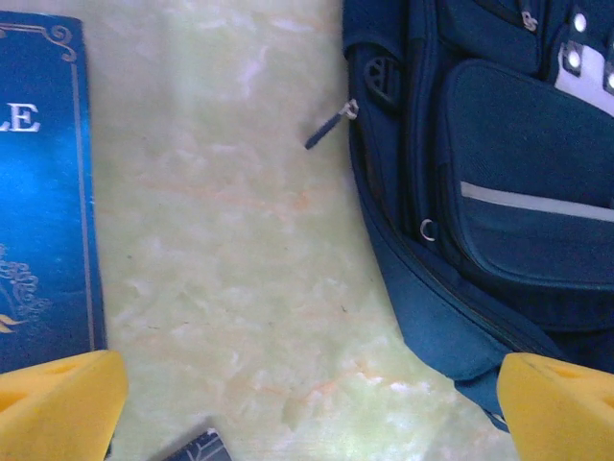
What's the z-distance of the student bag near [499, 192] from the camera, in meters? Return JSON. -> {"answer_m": 0.249}
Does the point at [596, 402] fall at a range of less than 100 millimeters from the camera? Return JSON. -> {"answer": true}
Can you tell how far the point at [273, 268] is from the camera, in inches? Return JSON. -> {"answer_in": 9.3}
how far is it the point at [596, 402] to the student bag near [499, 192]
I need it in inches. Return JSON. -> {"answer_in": 8.1}
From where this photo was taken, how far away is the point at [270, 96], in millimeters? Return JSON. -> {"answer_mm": 247}
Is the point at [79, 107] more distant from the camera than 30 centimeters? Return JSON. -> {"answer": false}
